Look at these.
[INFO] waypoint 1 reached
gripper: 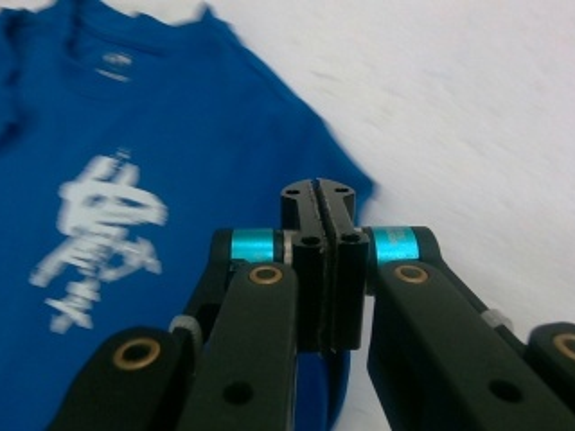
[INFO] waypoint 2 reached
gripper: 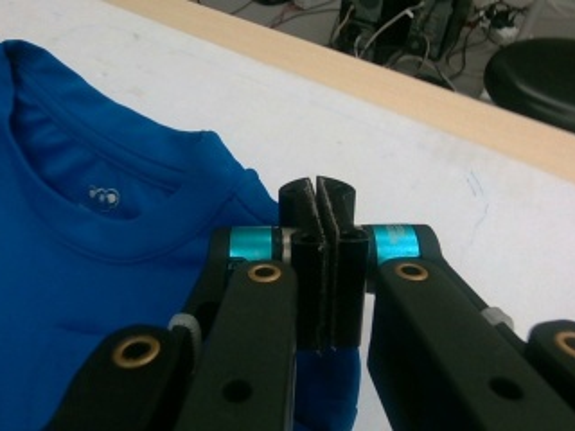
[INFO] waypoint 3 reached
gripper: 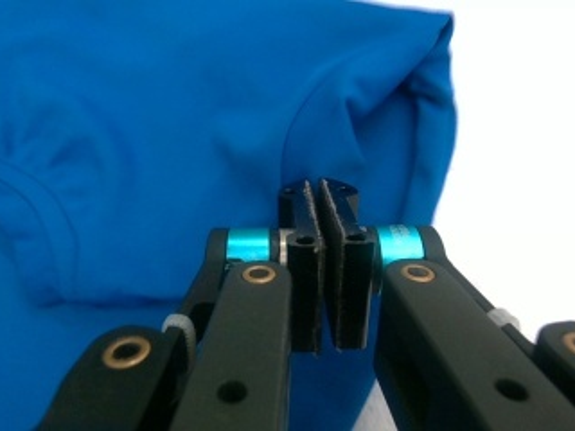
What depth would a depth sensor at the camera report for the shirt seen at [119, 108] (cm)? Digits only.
17.1
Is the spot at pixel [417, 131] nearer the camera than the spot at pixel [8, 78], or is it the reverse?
spot at pixel [417, 131]
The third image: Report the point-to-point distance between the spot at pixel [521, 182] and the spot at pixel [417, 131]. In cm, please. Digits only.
4.4
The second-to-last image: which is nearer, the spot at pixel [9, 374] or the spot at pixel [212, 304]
spot at pixel [212, 304]
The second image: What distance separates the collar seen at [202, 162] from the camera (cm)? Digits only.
17.3
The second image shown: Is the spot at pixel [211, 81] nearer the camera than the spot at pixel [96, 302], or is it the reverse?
spot at pixel [96, 302]
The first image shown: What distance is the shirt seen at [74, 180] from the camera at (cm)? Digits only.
21.0
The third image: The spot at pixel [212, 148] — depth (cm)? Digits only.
15.3
